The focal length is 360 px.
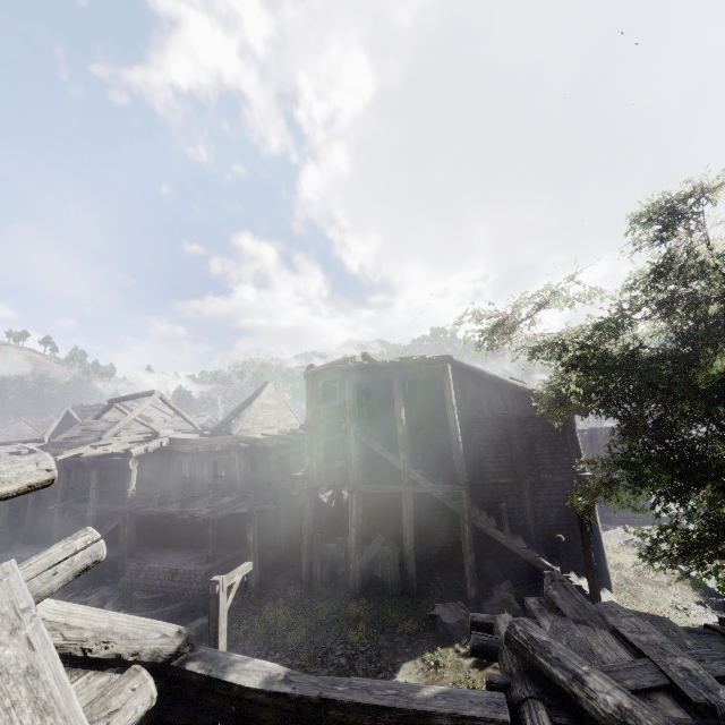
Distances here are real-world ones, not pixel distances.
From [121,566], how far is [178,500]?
3771 mm

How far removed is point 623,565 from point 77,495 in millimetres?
29862

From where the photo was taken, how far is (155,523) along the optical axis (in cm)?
1984

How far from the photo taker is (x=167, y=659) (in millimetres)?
4395

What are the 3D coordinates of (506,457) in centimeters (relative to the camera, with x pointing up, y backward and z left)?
(-437, -1675, -667)

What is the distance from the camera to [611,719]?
10.6 ft

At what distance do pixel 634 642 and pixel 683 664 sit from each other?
2.12 feet

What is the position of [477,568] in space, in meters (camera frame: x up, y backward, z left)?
(-9.15, -16.12, -5.11)

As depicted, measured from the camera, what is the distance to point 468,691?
13.0ft

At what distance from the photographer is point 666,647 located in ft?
15.3

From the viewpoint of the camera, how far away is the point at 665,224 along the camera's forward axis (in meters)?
6.95

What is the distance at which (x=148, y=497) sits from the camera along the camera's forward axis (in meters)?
20.3

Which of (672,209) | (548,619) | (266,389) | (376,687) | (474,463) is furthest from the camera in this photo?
(266,389)

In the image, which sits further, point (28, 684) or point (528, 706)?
point (528, 706)

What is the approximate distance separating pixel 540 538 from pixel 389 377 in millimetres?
9597

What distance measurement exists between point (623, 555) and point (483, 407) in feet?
34.9

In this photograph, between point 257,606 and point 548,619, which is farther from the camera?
point 257,606

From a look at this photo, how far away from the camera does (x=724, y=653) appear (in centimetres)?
455

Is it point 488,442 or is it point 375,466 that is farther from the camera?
point 375,466

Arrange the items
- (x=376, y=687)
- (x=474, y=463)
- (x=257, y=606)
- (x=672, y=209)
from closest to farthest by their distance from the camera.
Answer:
(x=376, y=687)
(x=672, y=209)
(x=257, y=606)
(x=474, y=463)

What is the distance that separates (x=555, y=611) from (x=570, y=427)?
1183 centimetres

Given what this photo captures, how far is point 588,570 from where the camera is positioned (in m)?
12.0

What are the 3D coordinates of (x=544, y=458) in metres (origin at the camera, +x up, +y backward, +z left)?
(-4.32, -16.34, -8.20)
